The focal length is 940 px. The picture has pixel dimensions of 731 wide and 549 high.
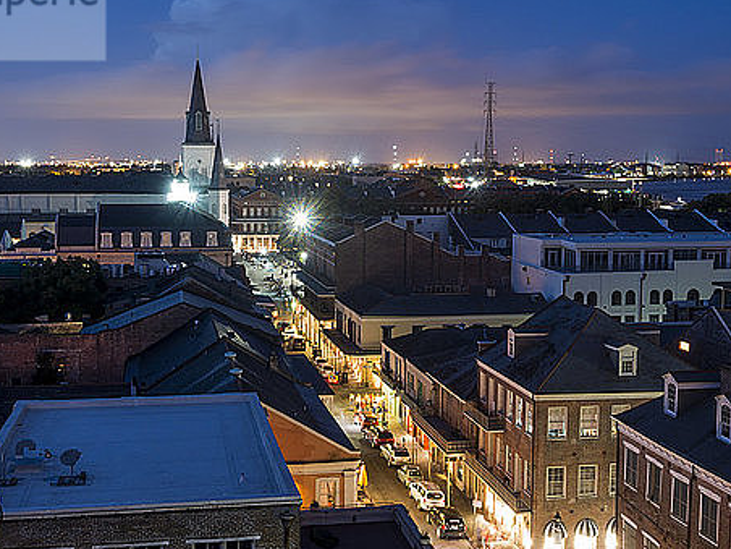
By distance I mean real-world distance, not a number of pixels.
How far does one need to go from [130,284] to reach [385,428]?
25.3 meters

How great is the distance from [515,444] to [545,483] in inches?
83.9

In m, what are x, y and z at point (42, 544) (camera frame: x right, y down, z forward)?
(-5.87, 4.91, 17.02)

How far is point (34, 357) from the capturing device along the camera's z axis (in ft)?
137

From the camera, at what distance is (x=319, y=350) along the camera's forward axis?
73.2 m

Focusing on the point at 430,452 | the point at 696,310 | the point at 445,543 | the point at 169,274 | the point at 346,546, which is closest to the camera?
the point at 346,546

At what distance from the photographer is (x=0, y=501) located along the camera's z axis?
56.4ft

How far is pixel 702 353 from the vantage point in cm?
3868

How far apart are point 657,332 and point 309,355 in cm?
3353

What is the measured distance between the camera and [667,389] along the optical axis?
2919 cm

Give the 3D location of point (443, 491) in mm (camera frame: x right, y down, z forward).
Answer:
(3439, 9513, 41383)

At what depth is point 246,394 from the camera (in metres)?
25.6

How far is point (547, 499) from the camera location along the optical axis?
34807 mm

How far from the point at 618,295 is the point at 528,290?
7300 mm

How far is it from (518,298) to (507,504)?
3080cm

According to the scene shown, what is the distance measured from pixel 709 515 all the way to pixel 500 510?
40.7ft

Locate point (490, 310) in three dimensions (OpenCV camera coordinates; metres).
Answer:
(8.29, 2.36, 62.38)

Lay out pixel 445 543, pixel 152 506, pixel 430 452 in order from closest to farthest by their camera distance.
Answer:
pixel 152 506 → pixel 445 543 → pixel 430 452

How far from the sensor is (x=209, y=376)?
3316 centimetres

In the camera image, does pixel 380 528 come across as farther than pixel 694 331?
No

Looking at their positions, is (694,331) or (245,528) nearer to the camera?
(245,528)

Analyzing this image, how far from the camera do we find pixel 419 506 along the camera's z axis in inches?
1553

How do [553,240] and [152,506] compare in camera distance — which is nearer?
[152,506]
